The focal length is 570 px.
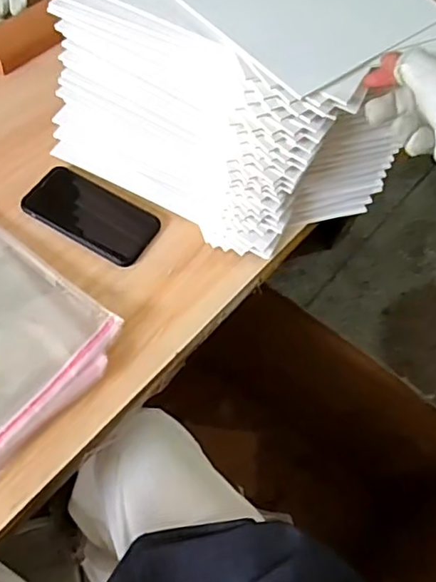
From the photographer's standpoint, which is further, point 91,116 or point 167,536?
point 91,116

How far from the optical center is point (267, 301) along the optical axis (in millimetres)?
1079

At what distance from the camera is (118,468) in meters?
0.61

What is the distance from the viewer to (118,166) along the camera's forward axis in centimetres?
65.1

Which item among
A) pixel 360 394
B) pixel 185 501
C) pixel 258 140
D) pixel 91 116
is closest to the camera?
pixel 258 140

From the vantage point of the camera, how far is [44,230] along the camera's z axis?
616mm

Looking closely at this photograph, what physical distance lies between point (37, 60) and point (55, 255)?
0.30 meters

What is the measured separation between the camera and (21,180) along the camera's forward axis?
654 mm

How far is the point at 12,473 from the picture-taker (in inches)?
19.73

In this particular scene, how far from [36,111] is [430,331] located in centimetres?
132.7

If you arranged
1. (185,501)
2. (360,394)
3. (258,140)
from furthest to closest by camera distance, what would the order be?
(360,394) → (185,501) → (258,140)

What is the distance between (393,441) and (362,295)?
0.60 m

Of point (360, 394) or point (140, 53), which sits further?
point (360, 394)

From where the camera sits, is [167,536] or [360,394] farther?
[360,394]

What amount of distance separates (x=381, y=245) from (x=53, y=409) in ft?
4.64

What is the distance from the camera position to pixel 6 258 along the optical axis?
1.907 ft

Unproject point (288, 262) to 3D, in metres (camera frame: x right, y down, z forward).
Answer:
(0.199, -0.081, 1.617)

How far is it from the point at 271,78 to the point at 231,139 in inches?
3.19

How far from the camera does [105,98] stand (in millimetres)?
608

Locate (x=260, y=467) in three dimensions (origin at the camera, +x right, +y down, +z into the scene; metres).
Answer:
(0.098, 0.414, 1.369)

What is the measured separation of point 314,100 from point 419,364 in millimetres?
1336

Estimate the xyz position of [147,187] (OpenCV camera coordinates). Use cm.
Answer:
(-8.2, -11.9, 64.8)

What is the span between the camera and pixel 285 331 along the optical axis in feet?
3.67
